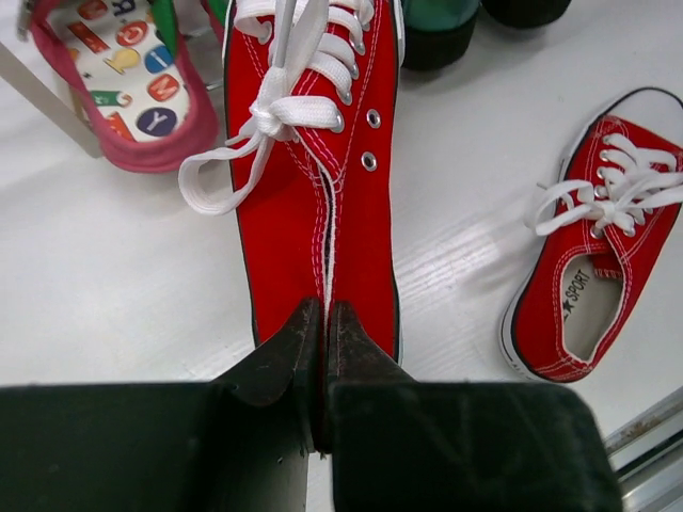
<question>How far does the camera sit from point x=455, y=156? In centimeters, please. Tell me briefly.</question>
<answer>The distance between the lens and point x=455, y=156 is 35cm.</answer>
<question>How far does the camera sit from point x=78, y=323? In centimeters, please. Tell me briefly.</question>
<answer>The distance between the lens and point x=78, y=323 is 31cm.</answer>
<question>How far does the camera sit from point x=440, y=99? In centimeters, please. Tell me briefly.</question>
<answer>The distance between the lens and point x=440, y=99 is 37cm.</answer>
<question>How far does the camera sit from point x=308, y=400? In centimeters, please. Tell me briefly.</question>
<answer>The distance between the lens and point x=308, y=400 is 9cm.</answer>
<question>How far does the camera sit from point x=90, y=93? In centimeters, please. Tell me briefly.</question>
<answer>The distance between the lens and point x=90, y=93 is 29cm.</answer>
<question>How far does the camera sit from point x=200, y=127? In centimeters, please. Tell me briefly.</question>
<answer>The distance between the lens and point x=200, y=127 is 29cm.</answer>
